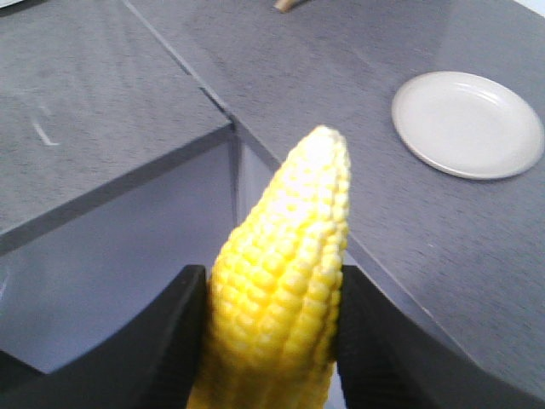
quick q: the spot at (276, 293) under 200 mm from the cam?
yes

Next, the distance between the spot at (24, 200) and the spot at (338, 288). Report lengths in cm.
55.2

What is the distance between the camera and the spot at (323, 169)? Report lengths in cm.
10.6

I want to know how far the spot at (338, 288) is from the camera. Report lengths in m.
0.106

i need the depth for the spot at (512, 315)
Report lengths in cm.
46.2

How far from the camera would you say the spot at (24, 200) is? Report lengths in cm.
54.5

